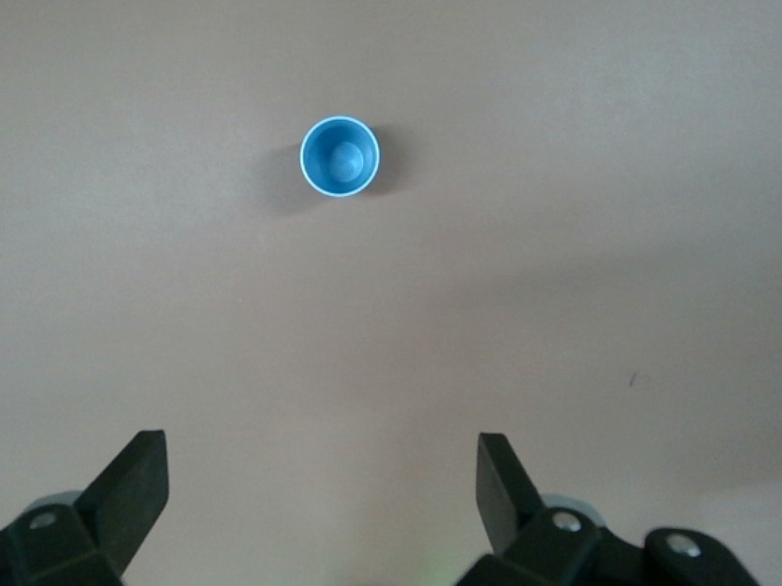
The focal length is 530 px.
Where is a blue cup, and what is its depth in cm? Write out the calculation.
Position in the image: (340, 154)
Edges: (340, 116), (340, 196)
Size in pixels = 196 - 116 = 80 px
Actual size ~ 8.2 cm
Distance = focal length * actual size / size in pixels = 530 * 8.2 / 80 = 54.3 cm
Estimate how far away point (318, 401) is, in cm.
66.3
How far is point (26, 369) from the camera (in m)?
0.66
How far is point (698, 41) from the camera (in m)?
0.60
